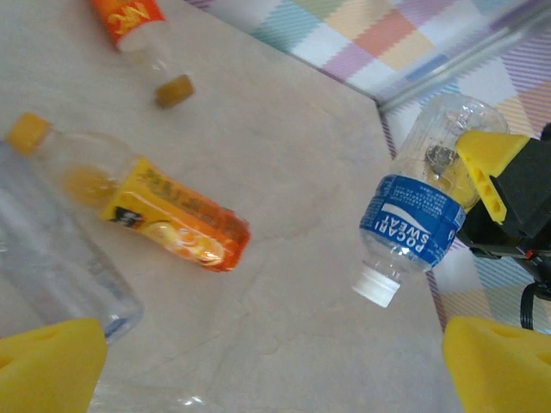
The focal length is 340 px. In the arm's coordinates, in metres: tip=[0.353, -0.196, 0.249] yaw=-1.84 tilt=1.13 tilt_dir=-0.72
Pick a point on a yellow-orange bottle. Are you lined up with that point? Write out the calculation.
Yellow-orange bottle: pixel (164, 216)
Where the gripper would land if it went straight down: (57, 369)
Gap right in the image ≈ 0.034 m
Gap up in the image ≈ 0.112 m
Image right, in the arm's axes = (cos(yaw), sin(yaw)) = (cos(-1.84), sin(-1.84)) = (-0.266, -0.964)
Image up, in the arm's axes = (-sin(yaw), cos(yaw)) = (0.964, -0.266)
Move = gap right × image right + gap up × image up = 0.034 × (-0.266, -0.964) + 0.112 × (0.964, -0.266) = (0.099, -0.063) m
Goal = tip + move = (0.353, -0.196) + (0.099, -0.063) = (0.452, -0.259) m
Distance to move = √(0.099² + (-0.063)²) = 0.117 m
Lined up (within 0.02 m)? 0.117 ≥ 0.02, so no
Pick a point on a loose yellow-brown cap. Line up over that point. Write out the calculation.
Loose yellow-brown cap: pixel (173, 90)
Where the gripper would land if it went straight down: (57, 369)
Gap right in the image ≈ 0.028 m
Gap up in the image ≈ 0.263 m
Image right, in the arm's axes = (cos(yaw), sin(yaw)) = (cos(-1.84), sin(-1.84)) = (-0.266, -0.964)
Image up, in the arm's axes = (-sin(yaw), cos(yaw)) = (0.964, -0.266)
Move = gap right × image right + gap up × image up = 0.028 × (-0.266, -0.964) + 0.263 × (0.964, -0.266) = (0.246, -0.097) m
Goal = tip + move = (0.353, -0.196) + (0.246, -0.097) = (0.599, -0.293) m
Distance to move = √(0.246² + (-0.097)²) = 0.264 m
Lined up already (within 0.02 m)? 0.264 ≥ 0.02, so no
